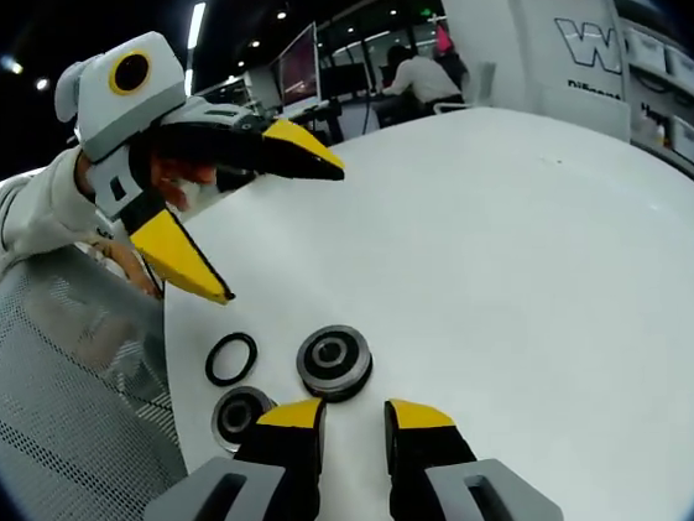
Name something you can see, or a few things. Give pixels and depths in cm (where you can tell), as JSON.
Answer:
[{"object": "wheels", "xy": [243, 416], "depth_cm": 11.4}, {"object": "ring", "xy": [230, 359]}]

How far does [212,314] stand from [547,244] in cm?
31.1

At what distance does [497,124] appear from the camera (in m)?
0.555

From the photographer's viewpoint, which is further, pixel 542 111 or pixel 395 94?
pixel 395 94

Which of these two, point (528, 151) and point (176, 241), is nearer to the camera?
point (176, 241)

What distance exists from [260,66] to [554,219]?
566.1 cm

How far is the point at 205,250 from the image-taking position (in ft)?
1.072

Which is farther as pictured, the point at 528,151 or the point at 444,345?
the point at 528,151

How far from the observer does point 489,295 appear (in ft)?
0.530

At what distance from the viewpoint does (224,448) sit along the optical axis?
0.102 m

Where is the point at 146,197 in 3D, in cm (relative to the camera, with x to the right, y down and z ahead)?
(-9.9, -3.2, 9.9)

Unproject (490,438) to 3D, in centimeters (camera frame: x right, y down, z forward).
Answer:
(7.0, 8.7, 9.2)

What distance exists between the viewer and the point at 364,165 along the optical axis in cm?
43.1

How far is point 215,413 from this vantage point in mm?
117

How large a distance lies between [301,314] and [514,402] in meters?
0.155

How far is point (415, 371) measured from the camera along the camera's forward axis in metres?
0.135

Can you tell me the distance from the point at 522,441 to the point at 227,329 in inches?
8.68

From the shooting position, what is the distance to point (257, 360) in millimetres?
166
